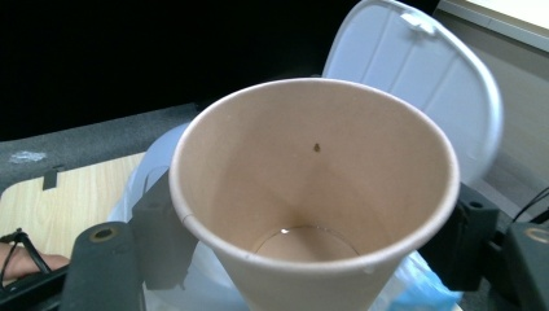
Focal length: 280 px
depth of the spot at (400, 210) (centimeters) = 8.9
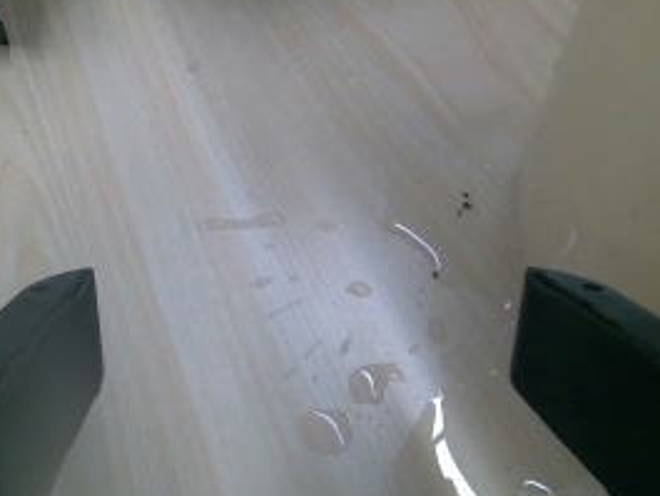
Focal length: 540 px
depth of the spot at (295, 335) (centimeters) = 16.0
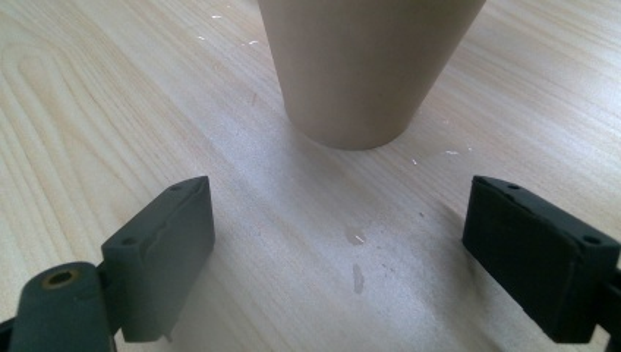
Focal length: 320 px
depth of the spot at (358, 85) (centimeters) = 8.7
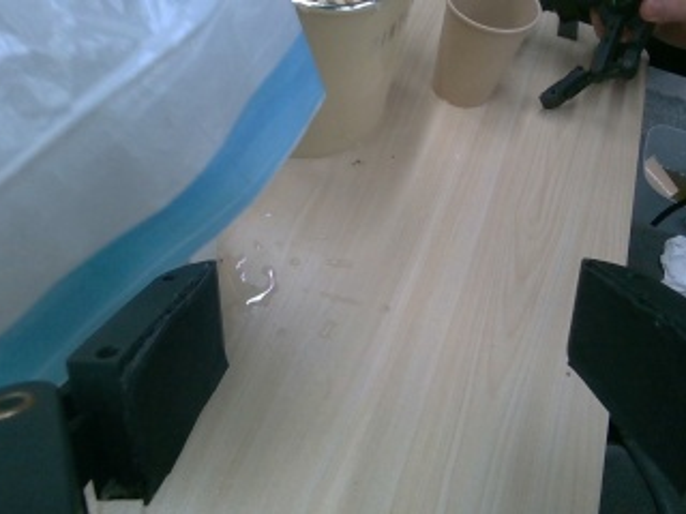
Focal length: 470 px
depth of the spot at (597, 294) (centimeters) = 8.9
